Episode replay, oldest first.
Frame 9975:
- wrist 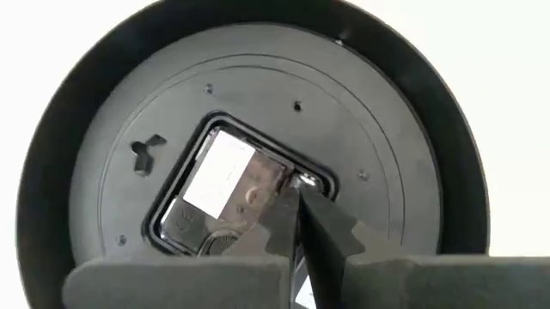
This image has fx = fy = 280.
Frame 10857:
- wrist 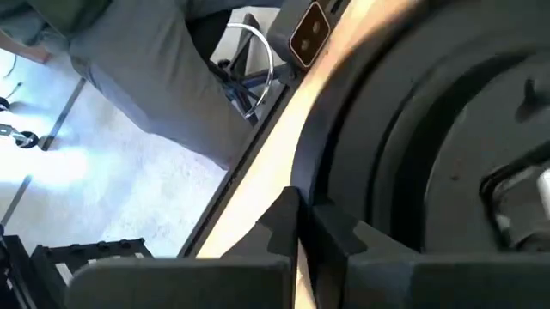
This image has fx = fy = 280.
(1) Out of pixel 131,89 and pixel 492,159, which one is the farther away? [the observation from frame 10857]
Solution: pixel 131,89
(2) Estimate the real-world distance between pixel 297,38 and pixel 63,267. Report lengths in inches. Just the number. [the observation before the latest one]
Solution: 6.1
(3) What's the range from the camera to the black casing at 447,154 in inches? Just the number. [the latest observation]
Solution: 4.8
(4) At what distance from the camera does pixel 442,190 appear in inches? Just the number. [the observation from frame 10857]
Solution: 4.8
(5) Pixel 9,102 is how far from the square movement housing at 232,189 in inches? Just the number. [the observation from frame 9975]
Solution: 5.8
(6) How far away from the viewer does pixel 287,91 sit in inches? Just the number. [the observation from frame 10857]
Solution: 10.2
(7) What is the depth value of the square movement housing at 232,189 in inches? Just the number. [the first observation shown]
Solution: 4.8
